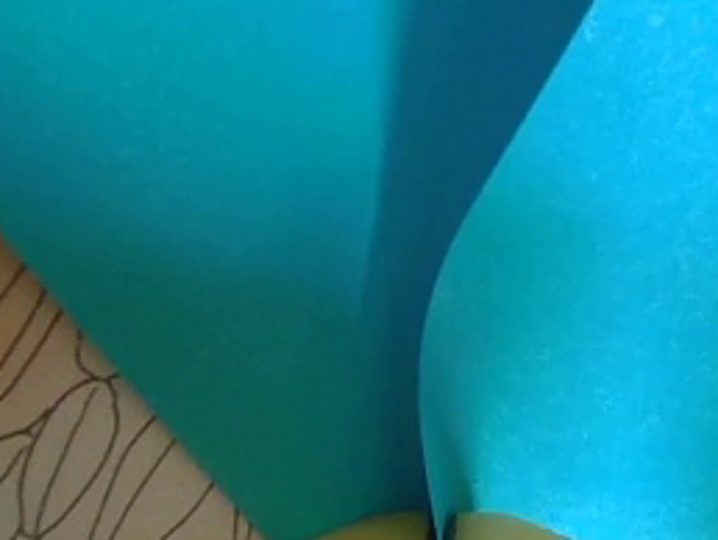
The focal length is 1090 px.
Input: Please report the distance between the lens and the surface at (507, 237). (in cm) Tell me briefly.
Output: I'd say 8.1 centimeters.
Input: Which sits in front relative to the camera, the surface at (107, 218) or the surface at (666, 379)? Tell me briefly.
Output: The surface at (107, 218) is closest.
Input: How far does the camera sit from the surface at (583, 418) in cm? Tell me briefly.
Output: I'd say 9.2 centimeters.
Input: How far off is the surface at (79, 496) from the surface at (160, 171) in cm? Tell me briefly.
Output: It's about 2.4 centimeters.
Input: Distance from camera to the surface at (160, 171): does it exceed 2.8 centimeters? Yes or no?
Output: Yes
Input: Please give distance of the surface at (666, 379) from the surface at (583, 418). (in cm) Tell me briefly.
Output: 0.9 centimeters
